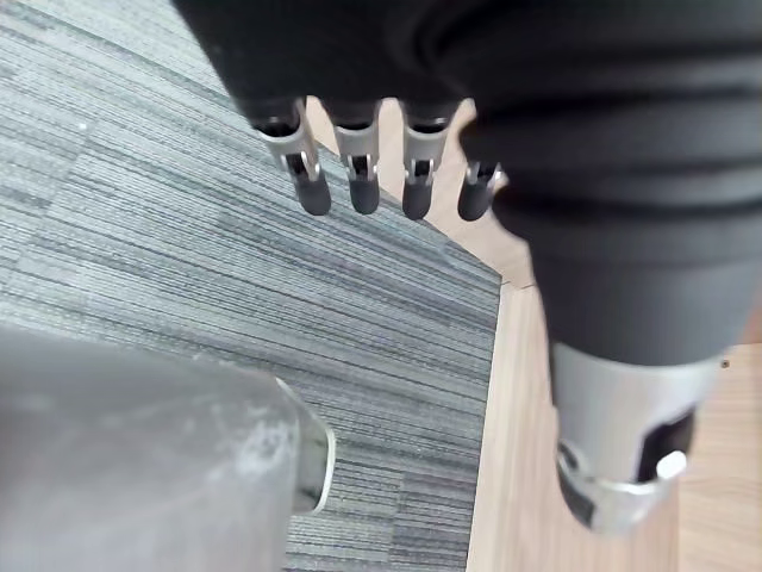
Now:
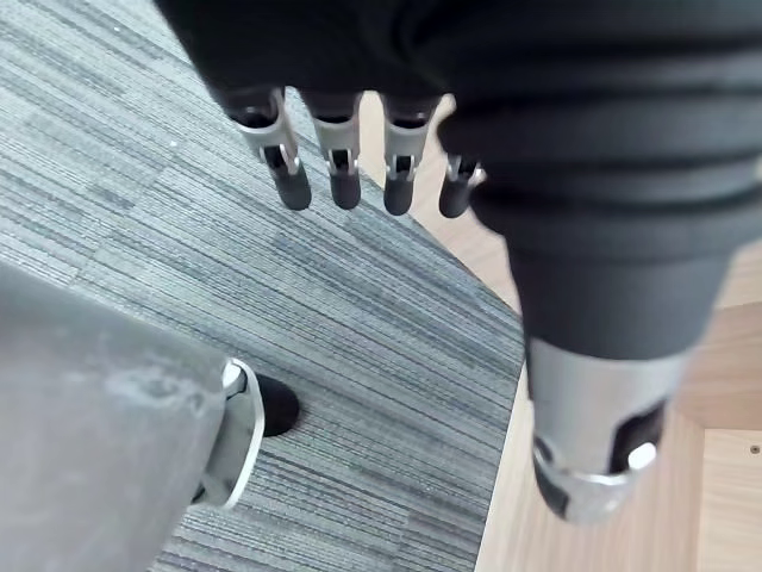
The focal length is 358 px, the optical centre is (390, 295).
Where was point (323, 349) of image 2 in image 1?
[292, 331]
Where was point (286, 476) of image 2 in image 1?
hidden
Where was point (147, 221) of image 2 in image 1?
[69, 218]
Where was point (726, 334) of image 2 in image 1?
hidden
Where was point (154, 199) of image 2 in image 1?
[72, 193]
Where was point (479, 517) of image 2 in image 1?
[471, 467]
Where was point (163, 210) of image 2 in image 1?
[85, 203]
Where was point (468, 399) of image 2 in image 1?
[448, 357]
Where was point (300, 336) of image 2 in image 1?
[265, 321]
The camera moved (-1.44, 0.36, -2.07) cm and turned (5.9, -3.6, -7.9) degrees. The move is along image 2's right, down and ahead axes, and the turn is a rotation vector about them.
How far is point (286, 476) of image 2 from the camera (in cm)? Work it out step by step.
Same point in image 1: hidden, so can't triangulate
Depth ≈ 41.9 cm
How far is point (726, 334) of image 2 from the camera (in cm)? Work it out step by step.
Same point in image 1: hidden, so can't triangulate
Depth ≈ 39.6 cm
